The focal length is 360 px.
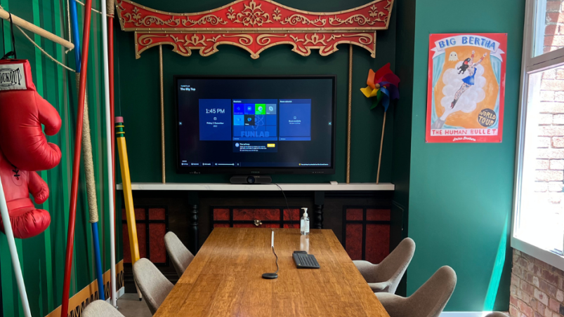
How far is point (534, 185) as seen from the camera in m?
2.75

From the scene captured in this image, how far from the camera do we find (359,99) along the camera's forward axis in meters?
3.34

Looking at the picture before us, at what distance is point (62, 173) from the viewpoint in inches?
97.4

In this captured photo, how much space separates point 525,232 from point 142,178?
3335mm

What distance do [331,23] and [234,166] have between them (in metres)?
1.55

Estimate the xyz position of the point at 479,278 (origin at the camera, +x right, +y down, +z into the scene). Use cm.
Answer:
(162, 98, 298)

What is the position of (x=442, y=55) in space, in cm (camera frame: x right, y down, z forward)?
(127, -82, 282)

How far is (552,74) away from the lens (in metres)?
2.55

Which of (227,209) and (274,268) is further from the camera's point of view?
(227,209)

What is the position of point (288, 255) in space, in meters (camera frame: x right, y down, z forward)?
(0.04, 0.58, 2.15)

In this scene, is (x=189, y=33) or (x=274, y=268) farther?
(x=189, y=33)

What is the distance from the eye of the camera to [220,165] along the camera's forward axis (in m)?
3.25

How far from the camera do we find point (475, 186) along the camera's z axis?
2.92 meters

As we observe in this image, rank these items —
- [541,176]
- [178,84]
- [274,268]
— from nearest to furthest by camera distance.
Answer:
1. [274,268]
2. [541,176]
3. [178,84]

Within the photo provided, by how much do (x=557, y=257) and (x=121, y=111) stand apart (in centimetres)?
366

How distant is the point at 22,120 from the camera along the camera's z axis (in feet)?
5.60

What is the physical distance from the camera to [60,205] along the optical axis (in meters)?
2.46

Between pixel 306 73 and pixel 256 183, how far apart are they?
1.13 m

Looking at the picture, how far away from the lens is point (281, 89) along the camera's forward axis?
10.4 ft

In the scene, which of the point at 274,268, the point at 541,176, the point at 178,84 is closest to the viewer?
the point at 274,268

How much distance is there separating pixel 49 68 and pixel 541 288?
375 centimetres

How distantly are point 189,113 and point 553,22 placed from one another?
291 centimetres
